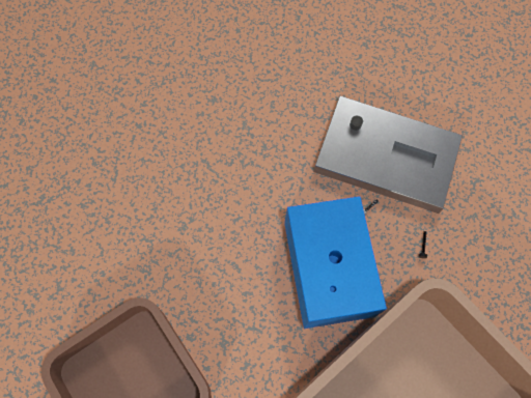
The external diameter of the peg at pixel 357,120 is 11 mm.
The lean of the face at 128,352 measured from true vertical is 90°.
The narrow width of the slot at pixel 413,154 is 14 mm.
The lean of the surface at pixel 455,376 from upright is 90°.
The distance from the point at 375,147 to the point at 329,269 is 127 mm.
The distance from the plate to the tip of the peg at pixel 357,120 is 8 mm.
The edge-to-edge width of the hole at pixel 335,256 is 11 mm.
